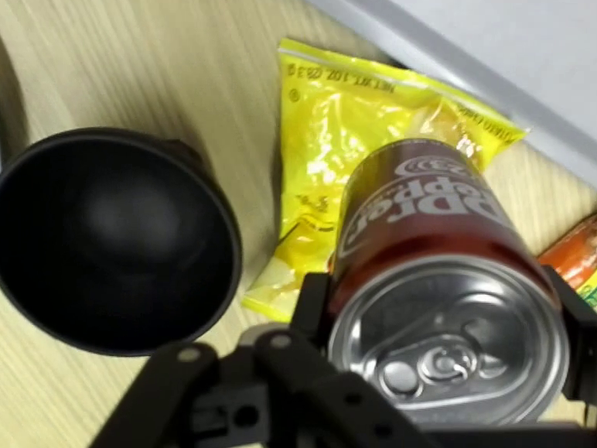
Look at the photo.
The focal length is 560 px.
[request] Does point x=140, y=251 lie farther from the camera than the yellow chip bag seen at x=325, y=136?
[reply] yes
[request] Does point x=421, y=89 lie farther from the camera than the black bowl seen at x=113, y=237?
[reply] no
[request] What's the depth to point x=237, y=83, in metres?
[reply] 0.301 m
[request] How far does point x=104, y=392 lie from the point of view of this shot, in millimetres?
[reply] 393 mm
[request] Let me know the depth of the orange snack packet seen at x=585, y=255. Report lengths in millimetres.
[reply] 320 mm
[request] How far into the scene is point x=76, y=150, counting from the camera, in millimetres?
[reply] 279 mm
